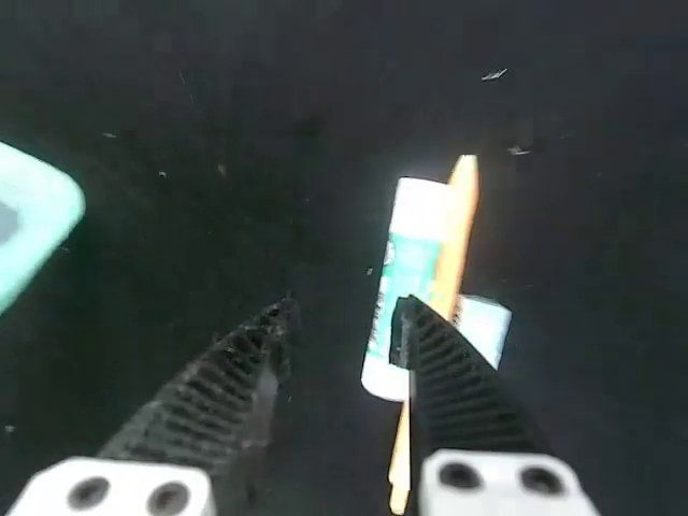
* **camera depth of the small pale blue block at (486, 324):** 7.1in.
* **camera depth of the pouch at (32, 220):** 6.9in.
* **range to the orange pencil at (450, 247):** 7.0in.
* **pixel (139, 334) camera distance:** 7.5in.
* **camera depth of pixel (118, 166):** 7.1in.
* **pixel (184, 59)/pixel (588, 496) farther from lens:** Pixel (588, 496).
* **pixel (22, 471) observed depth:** 7.7in.
